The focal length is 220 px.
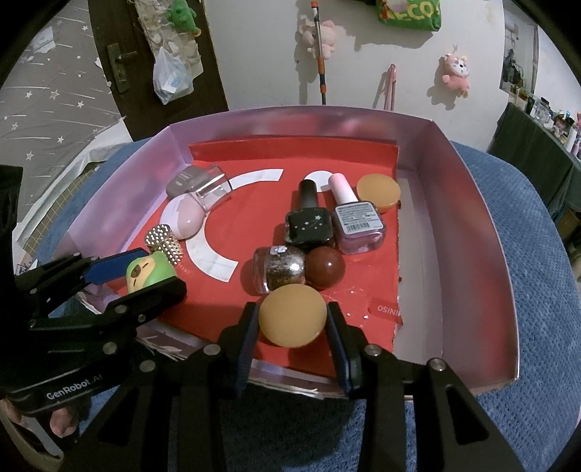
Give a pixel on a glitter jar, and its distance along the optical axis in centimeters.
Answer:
[279,268], 13.2 centimeters

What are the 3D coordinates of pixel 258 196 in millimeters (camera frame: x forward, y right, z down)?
(212, -32, -54)

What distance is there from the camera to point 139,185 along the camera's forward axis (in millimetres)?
208

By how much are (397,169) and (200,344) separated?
24.7 centimetres

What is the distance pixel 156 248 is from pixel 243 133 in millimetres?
159

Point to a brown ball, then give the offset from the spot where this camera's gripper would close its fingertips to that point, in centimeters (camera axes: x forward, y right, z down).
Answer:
(325, 267), offset (0.1, 1.9, -2.8)

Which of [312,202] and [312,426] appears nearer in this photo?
[312,426]

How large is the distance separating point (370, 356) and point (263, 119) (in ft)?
0.77

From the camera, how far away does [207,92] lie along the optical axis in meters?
1.03

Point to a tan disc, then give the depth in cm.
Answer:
(377, 190), 16.8 cm

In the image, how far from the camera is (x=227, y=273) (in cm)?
16.4

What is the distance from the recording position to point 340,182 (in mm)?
182

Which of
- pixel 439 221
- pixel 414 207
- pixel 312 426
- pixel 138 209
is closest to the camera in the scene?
pixel 312 426

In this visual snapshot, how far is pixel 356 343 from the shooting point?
0.276 ft

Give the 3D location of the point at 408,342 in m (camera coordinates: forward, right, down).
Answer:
(0.117, 0.073, 0.057)

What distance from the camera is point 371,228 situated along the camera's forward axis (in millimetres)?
145

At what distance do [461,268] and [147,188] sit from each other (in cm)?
31.4

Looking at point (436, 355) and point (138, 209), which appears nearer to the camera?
point (436, 355)

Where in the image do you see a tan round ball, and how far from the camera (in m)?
(293, 315), 0.114 m

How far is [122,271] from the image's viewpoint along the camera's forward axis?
0.14 m

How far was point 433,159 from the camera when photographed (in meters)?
0.16
